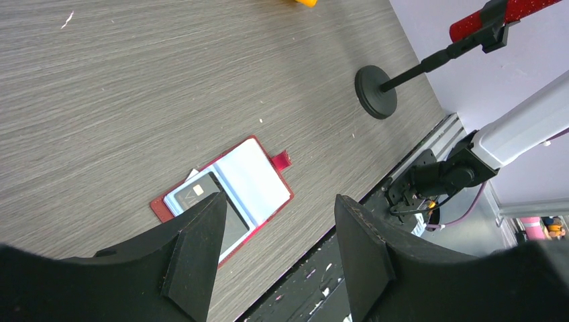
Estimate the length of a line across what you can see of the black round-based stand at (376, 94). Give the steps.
True size: about 10.6 cm
Edge pixels: (363, 67), (387, 116)
Size in pixels = sqrt((387 - 363)^2 + (116 - 67)^2) = 55 px
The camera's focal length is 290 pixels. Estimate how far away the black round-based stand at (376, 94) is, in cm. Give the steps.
Depth = focal length * true size / size in pixels = 290 * 10.6 / 55 = 55.9 cm
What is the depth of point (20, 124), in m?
0.260
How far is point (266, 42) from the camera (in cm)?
44.9
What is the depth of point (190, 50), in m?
0.373
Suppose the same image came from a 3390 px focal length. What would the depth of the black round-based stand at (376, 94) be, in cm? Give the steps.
Depth = focal length * true size / size in pixels = 3390 * 10.6 / 55 = 653.3 cm
